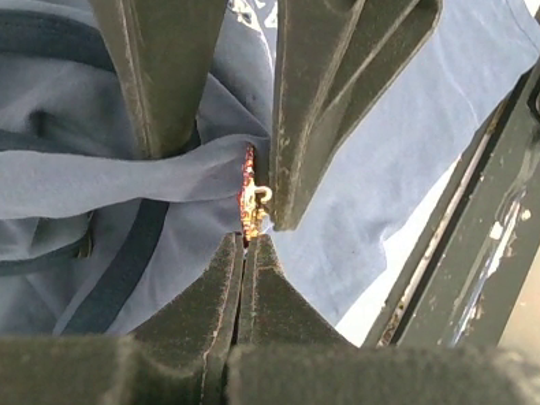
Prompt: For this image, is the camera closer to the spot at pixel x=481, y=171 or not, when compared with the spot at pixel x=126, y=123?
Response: Nope

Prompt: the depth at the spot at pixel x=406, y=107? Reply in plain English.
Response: About 15.6 inches from the camera.

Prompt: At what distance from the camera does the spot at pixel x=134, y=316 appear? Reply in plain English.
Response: Approximately 9.7 inches.

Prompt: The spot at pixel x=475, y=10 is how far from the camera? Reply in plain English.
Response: I'd estimate 17.2 inches.

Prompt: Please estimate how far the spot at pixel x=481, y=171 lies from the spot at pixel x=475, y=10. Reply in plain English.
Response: Around 5.4 inches, point to point.

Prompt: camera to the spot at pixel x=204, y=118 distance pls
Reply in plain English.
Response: Close to 7.1 inches.

